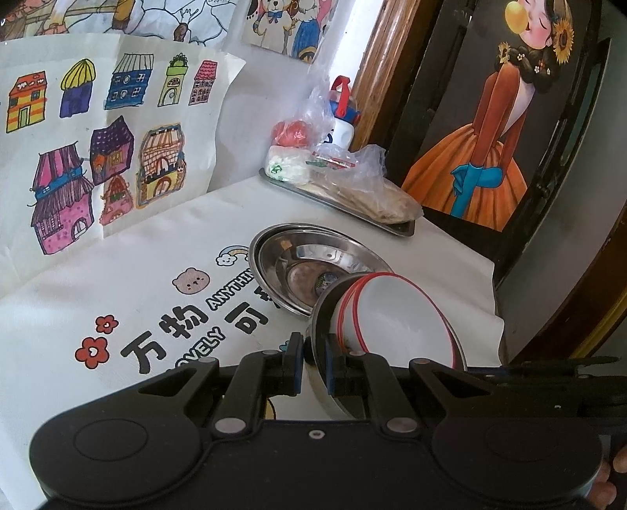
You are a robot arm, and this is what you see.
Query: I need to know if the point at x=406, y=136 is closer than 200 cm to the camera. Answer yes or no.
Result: yes
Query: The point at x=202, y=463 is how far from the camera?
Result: 4.5 cm
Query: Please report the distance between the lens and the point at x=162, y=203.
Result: 35.1 cm
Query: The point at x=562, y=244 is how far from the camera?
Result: 106.0 cm
